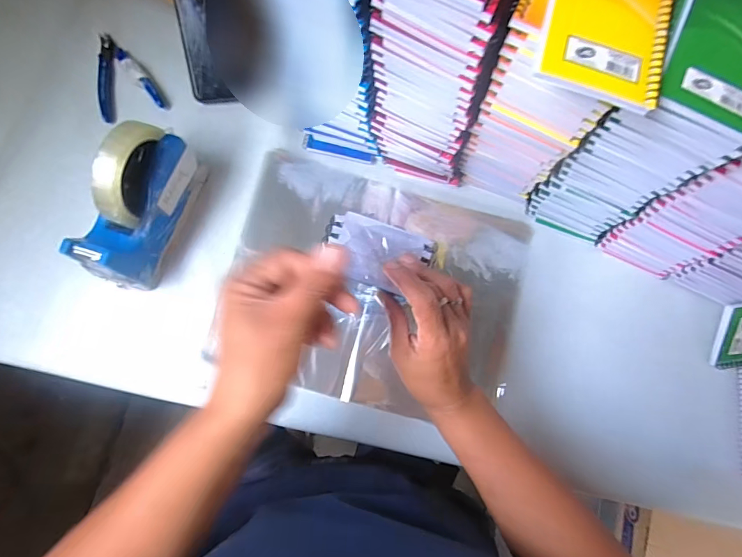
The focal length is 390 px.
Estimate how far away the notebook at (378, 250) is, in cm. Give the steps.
Edges: (326, 227), (432, 263)
Real size ≈ 9.5 cm
Apparent size = √((432 - 326)² + (263 - 227)²) = 112 px
Depth = focal length · real size / apparent size = 390 · 9.5 / 112 = 33.1 cm
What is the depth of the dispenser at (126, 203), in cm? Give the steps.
Edges: (167, 132), (99, 277)
Real size ≈ 16.3 cm
Apparent size = √((167 - 99)² + (277 - 132)²) = 160 px
Depth = focal length · real size / apparent size = 390 · 16.3 / 160 = 39.7 cm
